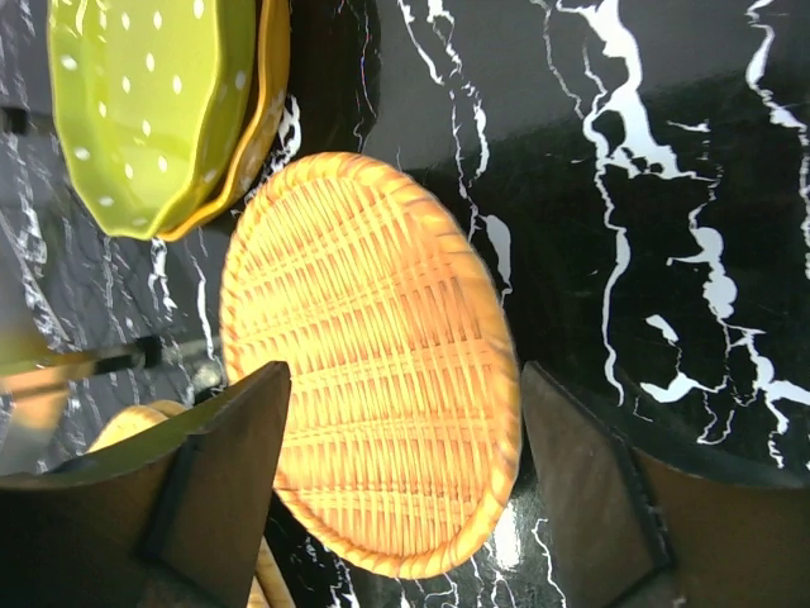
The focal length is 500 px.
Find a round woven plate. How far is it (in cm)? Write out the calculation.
Position in the image: (356, 284)
Endpoints: (292, 165), (457, 564)
Apparent span = sqrt((457 - 292)**2 + (564 - 165)**2) = 432 px
Physical span ~ 17.0 cm
Distance = focal length * physical span / apparent span = 500 * 17.0 / 432 = 19.7 cm
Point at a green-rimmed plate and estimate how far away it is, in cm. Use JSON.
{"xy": [149, 75], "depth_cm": 25.6}
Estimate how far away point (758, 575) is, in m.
0.054
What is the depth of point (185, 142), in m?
0.240
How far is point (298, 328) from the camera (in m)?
0.236
